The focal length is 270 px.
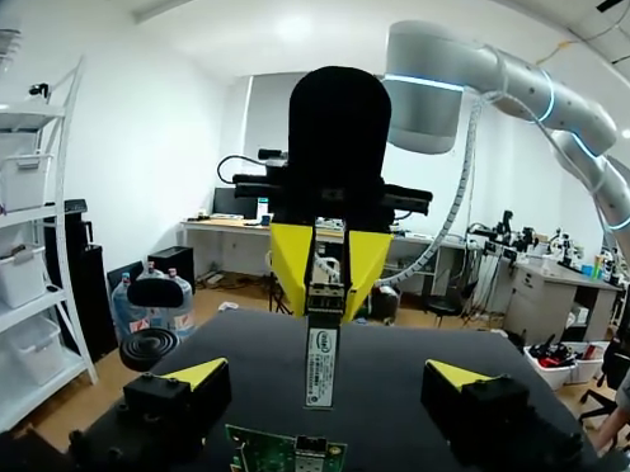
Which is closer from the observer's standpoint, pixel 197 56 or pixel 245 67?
pixel 197 56

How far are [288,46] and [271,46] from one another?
18.7cm

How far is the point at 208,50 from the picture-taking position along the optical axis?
2217 mm

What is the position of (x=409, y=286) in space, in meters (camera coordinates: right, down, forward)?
(1.048, 0.542, 2.792)

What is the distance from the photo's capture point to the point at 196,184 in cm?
281.6

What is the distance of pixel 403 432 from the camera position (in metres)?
0.251

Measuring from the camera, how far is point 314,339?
0.375ft

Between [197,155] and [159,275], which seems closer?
[159,275]

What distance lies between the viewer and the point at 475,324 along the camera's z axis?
218.9cm

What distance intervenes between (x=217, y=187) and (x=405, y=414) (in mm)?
3299

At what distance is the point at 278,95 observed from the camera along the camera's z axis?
295.5 centimetres

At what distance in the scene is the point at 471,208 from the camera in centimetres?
264.8

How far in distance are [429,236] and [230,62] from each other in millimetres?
2981

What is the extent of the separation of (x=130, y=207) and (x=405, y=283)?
9.409 feet

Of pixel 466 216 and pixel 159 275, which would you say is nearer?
pixel 159 275

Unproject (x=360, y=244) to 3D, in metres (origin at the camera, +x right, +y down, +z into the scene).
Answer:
(0.026, 0.005, 0.152)

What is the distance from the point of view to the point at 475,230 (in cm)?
212.0

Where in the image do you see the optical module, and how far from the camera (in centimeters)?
(319, 362), 11.3 centimeters
